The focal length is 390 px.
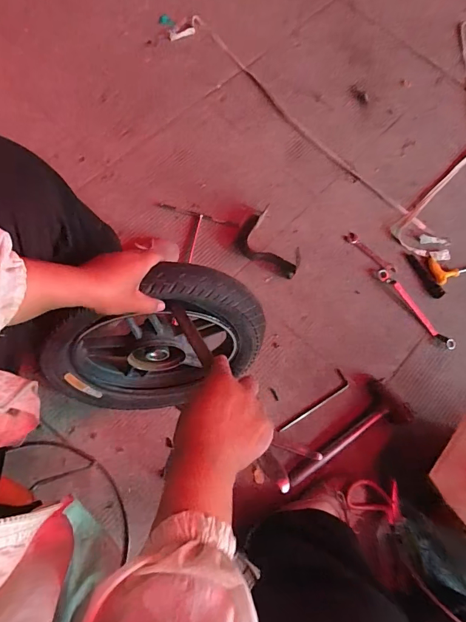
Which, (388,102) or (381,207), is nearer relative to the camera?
(381,207)

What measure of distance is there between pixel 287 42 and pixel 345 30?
0.177 meters

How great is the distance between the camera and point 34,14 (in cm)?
106.5

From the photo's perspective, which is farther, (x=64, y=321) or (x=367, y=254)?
(x=367, y=254)

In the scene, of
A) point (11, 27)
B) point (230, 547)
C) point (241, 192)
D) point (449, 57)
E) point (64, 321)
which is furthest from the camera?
point (449, 57)

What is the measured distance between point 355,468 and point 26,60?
1.298 metres

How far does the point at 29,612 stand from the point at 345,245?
0.872 meters

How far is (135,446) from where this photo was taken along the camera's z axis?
0.744 m

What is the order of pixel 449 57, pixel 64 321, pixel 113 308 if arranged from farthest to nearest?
pixel 449 57, pixel 64 321, pixel 113 308

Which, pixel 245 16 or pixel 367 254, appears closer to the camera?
pixel 367 254

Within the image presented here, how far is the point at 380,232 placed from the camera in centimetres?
94.5

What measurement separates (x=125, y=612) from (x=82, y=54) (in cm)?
121.6

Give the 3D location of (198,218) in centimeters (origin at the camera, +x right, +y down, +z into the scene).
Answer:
(-8.1, -21.2, 90.1)

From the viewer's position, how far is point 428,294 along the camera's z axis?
2.946 feet

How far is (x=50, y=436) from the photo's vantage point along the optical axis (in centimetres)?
72.6

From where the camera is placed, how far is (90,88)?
3.299ft

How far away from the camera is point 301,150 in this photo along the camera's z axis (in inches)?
39.94

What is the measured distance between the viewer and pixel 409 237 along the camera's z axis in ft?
3.089

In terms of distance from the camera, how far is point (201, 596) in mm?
244

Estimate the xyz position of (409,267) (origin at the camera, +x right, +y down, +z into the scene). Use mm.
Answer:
(416, -102, 917)

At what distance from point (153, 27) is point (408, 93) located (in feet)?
2.398

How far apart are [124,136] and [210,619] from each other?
0.999 meters

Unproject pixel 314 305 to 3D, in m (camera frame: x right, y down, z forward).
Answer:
(0.184, -0.012, 0.879)
